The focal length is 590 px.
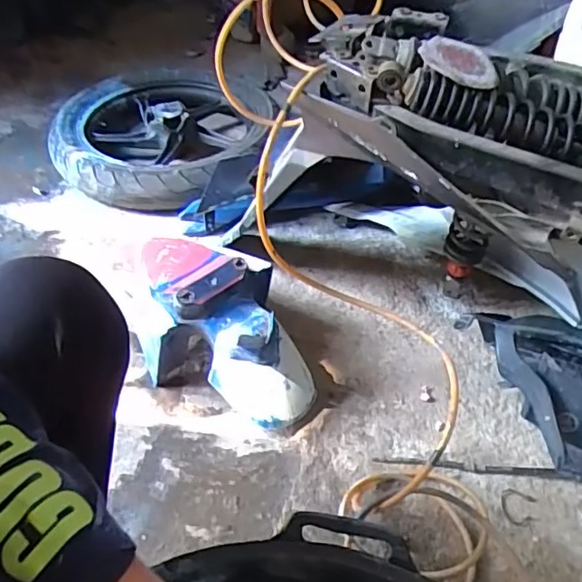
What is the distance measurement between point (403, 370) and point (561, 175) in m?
0.40

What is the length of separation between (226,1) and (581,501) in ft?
4.62

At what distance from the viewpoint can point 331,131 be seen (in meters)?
0.67

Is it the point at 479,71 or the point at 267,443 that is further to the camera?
the point at 267,443

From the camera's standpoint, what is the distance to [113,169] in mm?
1060

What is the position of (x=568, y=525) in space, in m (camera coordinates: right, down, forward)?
(0.332, 0.281, 0.705)

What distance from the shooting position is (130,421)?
2.629ft

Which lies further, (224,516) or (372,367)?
(372,367)

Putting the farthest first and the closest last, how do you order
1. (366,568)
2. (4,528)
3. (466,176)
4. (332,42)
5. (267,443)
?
(267,443) > (332,42) > (466,176) > (366,568) > (4,528)

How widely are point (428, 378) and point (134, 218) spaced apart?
0.62 m

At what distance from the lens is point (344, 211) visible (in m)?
1.08

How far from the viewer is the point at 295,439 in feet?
2.58

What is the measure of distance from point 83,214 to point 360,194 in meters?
0.52

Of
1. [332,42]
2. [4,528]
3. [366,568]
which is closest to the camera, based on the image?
[4,528]

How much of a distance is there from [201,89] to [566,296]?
2.870ft

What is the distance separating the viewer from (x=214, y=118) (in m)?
1.31

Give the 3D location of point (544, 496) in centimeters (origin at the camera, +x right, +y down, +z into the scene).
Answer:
(31.4, 25.5, 73.0)

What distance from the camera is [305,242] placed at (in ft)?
3.54

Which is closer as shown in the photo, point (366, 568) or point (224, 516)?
point (366, 568)

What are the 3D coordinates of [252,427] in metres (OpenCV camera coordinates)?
(-0.052, 0.184, 0.798)

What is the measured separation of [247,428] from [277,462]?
64 mm

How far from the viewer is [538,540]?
0.69m

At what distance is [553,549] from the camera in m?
0.68
